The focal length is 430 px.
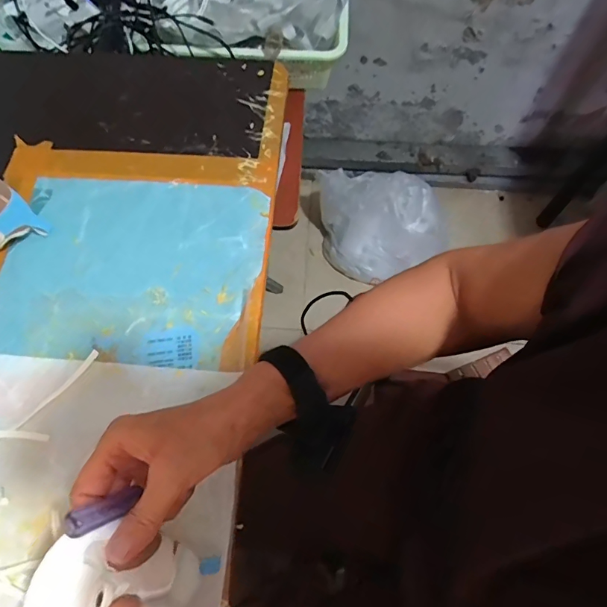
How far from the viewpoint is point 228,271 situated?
445 mm

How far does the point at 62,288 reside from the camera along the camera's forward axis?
1.439 ft

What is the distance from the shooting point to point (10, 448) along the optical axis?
1.260ft

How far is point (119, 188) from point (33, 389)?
23.3cm

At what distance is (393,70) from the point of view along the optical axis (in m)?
1.10

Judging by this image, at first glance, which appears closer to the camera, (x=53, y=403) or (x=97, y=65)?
(x=53, y=403)

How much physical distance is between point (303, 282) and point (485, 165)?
637 mm

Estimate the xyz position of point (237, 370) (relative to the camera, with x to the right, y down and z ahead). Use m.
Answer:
(-0.062, 0.063, 0.405)

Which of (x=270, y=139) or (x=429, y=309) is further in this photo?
(x=270, y=139)

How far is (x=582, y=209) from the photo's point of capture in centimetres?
132.8

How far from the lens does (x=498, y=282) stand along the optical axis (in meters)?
0.32

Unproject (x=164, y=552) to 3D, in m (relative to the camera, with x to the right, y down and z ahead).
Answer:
(-0.092, 0.165, 0.284)

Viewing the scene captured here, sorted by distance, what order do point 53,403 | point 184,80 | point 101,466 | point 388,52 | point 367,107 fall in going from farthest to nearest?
point 367,107 → point 388,52 → point 184,80 → point 53,403 → point 101,466

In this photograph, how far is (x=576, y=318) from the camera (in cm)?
25.1

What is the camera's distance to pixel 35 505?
1.205 ft

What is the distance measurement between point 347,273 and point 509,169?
58.9cm

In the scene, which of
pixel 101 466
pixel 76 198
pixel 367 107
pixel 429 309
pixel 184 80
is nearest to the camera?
pixel 101 466

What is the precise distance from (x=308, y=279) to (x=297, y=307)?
3.68 inches

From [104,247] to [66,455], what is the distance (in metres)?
0.21

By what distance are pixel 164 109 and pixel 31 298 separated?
0.27 meters

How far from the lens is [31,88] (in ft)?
1.78

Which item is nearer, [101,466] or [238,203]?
[101,466]

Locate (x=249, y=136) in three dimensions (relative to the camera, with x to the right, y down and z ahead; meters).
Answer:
(-0.066, -0.203, 0.523)
